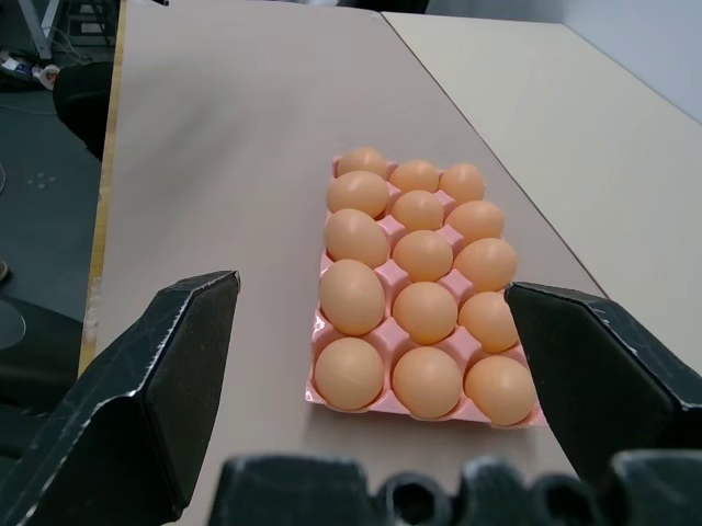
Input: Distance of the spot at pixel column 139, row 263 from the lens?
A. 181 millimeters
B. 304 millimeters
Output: B
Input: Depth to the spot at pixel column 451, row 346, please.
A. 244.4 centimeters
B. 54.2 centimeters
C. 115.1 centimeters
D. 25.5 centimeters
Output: D
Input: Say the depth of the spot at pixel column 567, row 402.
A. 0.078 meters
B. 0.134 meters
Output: A
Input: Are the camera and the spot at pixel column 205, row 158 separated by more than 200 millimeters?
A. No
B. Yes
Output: B
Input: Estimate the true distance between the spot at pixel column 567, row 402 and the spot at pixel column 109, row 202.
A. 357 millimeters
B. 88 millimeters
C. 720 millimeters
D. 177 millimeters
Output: A
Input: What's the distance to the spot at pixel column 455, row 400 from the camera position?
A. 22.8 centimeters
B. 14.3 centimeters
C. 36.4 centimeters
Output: A
